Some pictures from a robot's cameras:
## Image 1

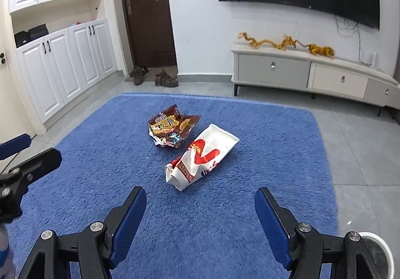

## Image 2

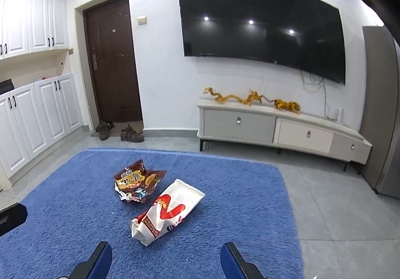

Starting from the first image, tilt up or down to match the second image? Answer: Up
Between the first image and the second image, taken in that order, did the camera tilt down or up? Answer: Up
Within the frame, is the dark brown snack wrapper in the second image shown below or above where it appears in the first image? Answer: Below
